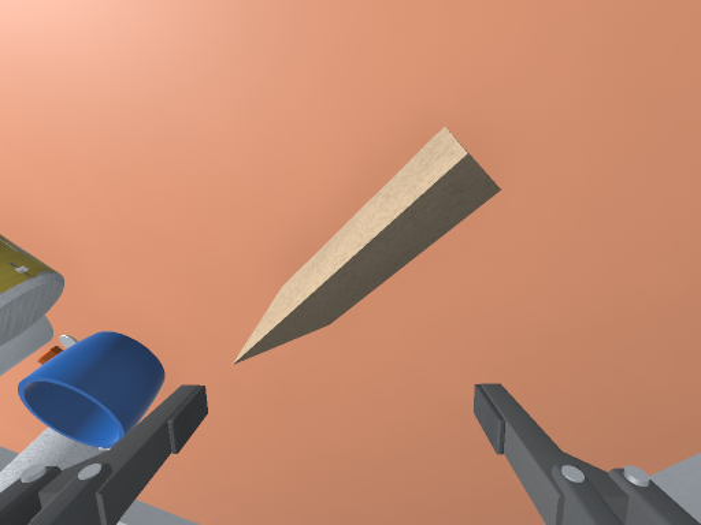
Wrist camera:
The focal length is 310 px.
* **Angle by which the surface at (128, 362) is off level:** 83°
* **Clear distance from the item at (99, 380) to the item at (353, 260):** 15 cm
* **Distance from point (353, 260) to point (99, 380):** 24 cm
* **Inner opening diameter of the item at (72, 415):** 8 cm
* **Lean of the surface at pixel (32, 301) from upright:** 0°
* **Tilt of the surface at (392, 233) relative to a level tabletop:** 57°
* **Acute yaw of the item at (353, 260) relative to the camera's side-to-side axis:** 48°
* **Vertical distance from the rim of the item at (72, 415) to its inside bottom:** 5 cm
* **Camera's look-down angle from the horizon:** 59°
